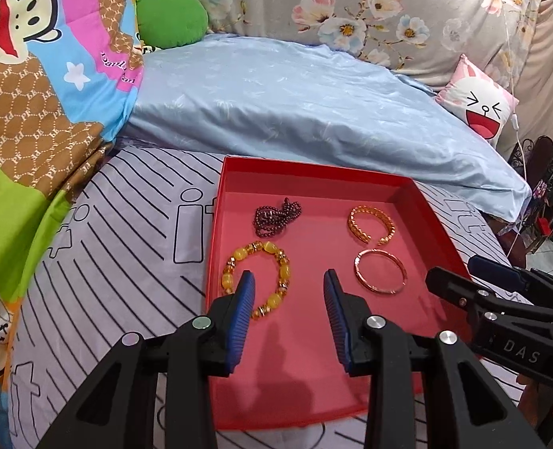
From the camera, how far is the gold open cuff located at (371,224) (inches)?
It's 10.9 inches away.
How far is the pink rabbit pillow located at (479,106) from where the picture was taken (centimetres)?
It's 70.0 centimetres away.
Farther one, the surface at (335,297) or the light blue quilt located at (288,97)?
The light blue quilt located at (288,97) sits farther back.
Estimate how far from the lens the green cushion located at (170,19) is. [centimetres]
Depth: 59.2 centimetres.
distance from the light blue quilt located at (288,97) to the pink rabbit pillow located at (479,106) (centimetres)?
Somewhere around 94.2 centimetres.
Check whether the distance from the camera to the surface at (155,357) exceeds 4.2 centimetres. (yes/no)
Yes
